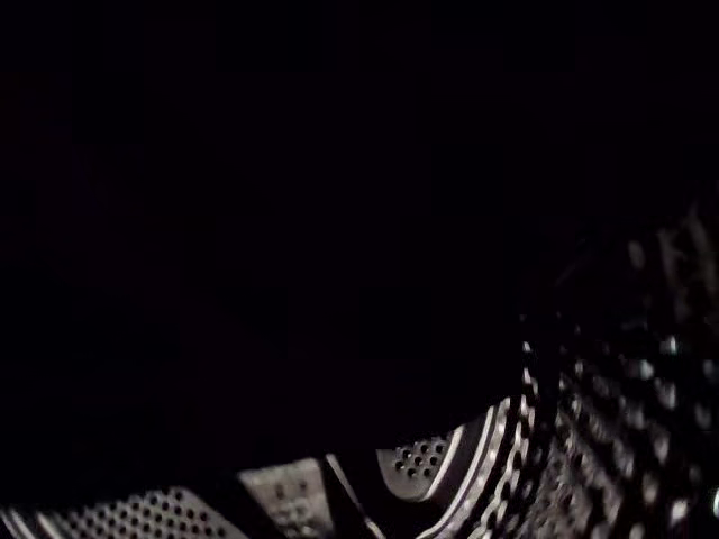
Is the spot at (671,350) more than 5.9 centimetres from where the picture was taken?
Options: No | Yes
Yes
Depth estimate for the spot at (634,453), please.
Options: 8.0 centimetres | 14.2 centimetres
14.2 centimetres
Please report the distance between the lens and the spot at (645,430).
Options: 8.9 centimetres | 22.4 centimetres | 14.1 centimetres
14.1 centimetres
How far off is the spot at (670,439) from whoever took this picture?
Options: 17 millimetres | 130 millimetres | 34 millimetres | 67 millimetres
130 millimetres
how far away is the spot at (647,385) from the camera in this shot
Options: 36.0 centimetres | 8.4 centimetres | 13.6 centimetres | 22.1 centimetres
13.6 centimetres
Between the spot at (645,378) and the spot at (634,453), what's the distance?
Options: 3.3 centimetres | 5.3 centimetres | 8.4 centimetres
3.3 centimetres
